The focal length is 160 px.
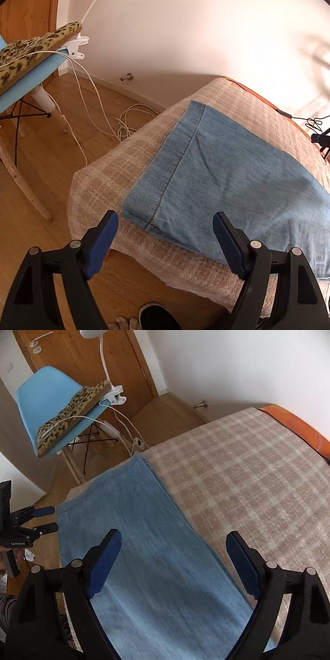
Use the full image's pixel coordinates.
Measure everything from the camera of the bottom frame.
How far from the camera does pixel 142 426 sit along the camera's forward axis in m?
1.076

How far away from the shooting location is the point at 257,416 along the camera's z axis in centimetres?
28.0

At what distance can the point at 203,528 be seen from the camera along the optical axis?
0.191 meters

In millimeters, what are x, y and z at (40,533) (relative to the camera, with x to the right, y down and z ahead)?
(-232, 73, 218)

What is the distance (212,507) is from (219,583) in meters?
0.099

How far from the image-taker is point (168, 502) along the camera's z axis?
22.4 centimetres

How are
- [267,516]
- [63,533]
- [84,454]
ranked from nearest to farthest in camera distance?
[267,516]
[63,533]
[84,454]

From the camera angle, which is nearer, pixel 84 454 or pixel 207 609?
pixel 207 609

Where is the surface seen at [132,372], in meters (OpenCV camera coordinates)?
(-0.287, -1.023, 1.015)

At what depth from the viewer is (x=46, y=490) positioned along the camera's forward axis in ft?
3.401

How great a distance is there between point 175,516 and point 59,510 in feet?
0.916

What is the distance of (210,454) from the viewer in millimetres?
259

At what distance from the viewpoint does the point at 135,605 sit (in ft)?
0.515

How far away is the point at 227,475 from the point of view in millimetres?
224

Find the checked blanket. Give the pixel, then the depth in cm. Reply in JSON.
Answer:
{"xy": [260, 487], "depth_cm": 19.5}

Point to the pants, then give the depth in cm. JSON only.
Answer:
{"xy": [146, 558], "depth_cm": 18.8}

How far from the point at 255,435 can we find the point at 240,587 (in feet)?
0.857

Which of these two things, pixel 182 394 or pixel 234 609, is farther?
pixel 182 394

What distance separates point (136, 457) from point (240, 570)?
0.269m
